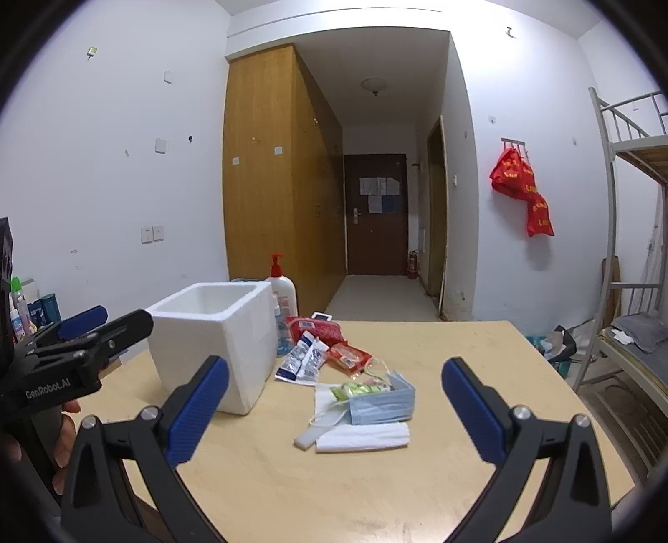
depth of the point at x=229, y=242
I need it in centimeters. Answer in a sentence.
From the lens, the point at x=229, y=242 is about 189.5 centimeters away.

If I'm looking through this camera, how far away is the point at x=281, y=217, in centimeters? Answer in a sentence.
In this image, the depth of the point at x=281, y=217 is roughly 176.7 centimeters.

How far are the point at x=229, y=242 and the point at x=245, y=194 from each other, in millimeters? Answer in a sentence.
The estimated distance from the point at x=245, y=194 to the point at x=229, y=242 is 399 millimeters.

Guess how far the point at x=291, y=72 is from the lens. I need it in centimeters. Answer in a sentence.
In camera coordinates, the point at x=291, y=72 has a depth of 144.1 centimeters.

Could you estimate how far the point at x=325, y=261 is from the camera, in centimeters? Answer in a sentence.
Measured from the camera, the point at x=325, y=261 is 279.5 centimeters away.

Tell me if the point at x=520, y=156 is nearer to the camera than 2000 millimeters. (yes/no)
Yes.

